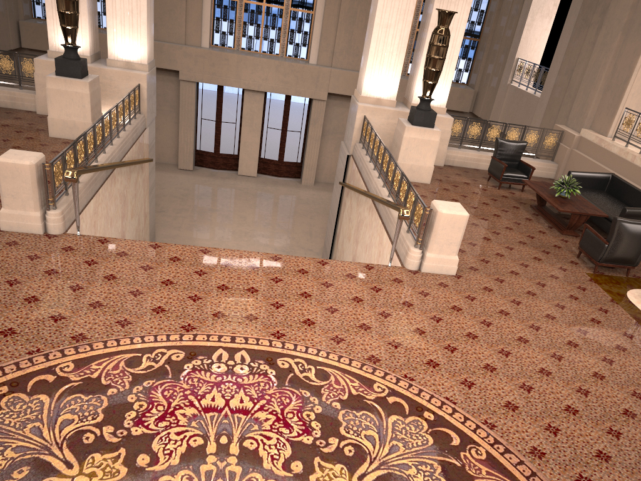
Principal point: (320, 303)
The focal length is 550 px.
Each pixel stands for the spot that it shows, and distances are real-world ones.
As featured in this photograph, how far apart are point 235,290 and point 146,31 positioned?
22.0 ft

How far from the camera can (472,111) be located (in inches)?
696

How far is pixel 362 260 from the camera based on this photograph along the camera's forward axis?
9.19 metres

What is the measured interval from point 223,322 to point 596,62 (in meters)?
10.2

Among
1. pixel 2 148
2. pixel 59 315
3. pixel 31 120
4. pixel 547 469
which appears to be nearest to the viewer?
pixel 547 469

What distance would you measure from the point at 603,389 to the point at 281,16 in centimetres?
1520

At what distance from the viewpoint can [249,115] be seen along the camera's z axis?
17145 millimetres

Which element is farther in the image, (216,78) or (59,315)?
(216,78)

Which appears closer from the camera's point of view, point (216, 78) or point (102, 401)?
point (102, 401)

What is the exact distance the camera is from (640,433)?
4.72 m

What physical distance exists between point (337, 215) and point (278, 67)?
627 centimetres

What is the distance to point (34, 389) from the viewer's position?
4.09 metres

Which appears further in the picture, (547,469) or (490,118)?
(490,118)

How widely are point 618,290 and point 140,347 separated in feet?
19.9

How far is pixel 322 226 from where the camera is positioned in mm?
15473

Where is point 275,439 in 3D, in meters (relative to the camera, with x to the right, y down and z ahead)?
(-0.33, 0.99, 4.02)

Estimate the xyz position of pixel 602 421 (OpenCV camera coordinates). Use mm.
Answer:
(2450, 1019, 4791)

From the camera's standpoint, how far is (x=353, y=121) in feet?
36.1

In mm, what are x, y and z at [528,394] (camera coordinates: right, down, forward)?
(1875, 814, 4967)

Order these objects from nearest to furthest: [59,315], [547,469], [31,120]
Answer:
[547,469] < [59,315] < [31,120]

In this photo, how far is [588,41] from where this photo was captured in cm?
1180

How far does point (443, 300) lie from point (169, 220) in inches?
386

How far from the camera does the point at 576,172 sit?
9.89 m
